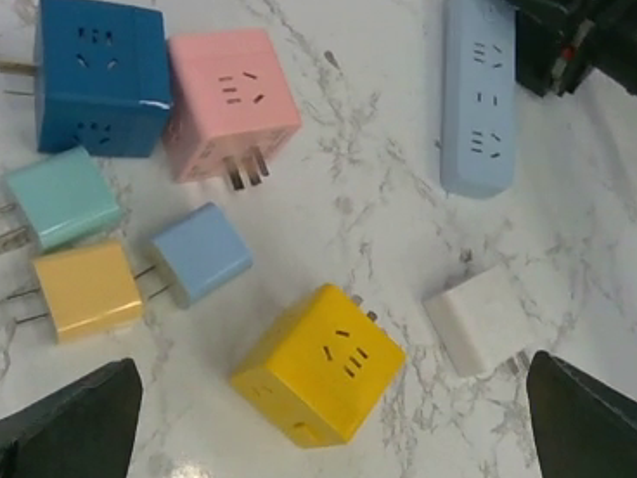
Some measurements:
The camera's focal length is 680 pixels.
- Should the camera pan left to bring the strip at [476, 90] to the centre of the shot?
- no
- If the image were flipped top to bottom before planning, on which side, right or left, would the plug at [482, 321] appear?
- right
